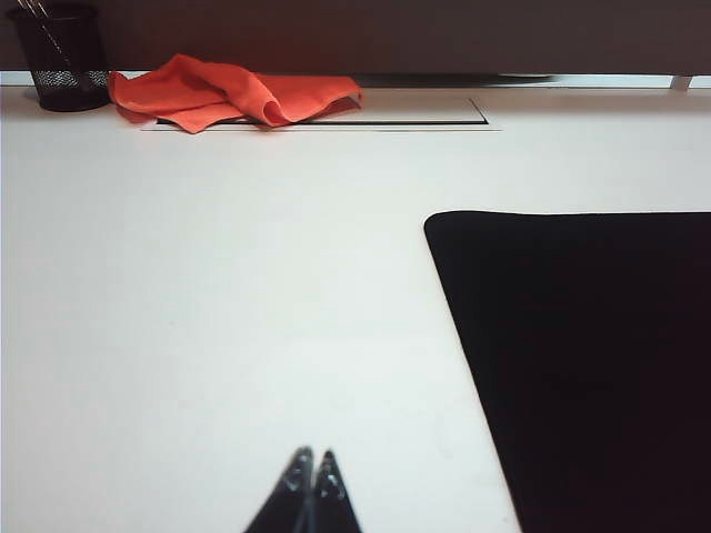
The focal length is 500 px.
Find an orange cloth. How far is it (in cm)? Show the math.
Location: (193, 93)
Edge pixels: (107, 82), (321, 112)
Span in pixels = sqrt((321 - 107)^2 + (112 - 82)^2) = 216 px
True span ≈ 25.4 cm
Distance = focal length * true span / span in pixels = 500 * 25.4 / 216 = 58.8 cm
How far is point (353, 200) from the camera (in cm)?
43.5
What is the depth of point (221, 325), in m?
0.30
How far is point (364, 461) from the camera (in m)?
0.23
